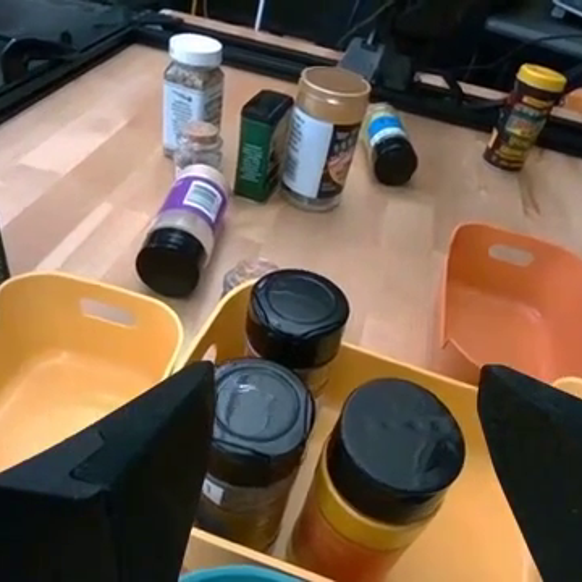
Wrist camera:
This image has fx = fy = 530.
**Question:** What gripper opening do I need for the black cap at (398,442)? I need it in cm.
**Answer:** ~3.9 centimetres

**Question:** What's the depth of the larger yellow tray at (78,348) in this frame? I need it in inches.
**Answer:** ~12.0 inches

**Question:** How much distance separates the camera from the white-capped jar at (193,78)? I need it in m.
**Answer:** ~0.456 metres

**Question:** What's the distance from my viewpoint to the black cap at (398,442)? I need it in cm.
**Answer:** ~17.2 centimetres

